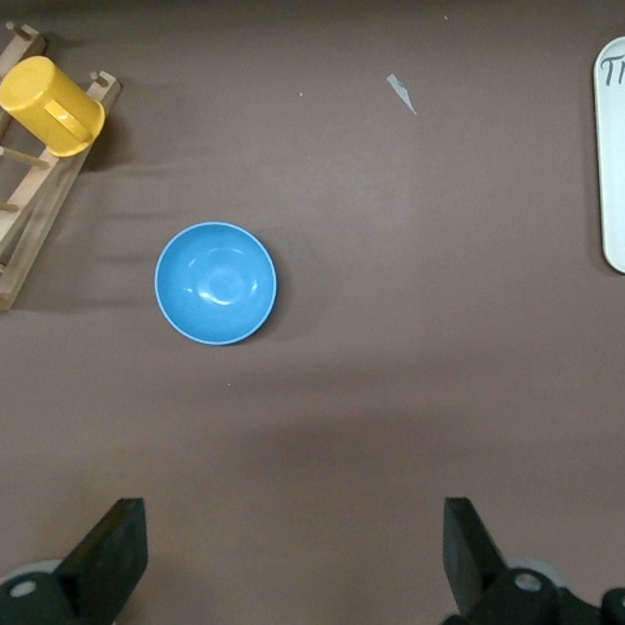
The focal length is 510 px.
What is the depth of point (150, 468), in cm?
62.4
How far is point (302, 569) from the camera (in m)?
0.63
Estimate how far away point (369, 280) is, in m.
0.60
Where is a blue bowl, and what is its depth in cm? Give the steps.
Pixel: (215, 270)
Opposite edges: (171, 239), (258, 326)
Apparent size = sqrt((258 - 171)**2 + (326 - 239)**2) = 123 px
Actual size ~ 13.6 cm
Depth = focal length * actual size / apparent size = 510 * 13.6 / 123 = 56.4 cm
